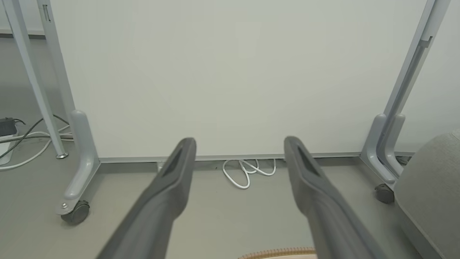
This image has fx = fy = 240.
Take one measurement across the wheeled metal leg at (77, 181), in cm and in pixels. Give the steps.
Real size ≈ 27.6 cm
Edge pixels: (72, 222), (87, 120)
Apparent size = √((87 - 72)² + (222 - 120)²) = 103 px
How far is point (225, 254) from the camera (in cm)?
57.8
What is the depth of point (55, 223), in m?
0.604
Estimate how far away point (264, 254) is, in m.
0.416
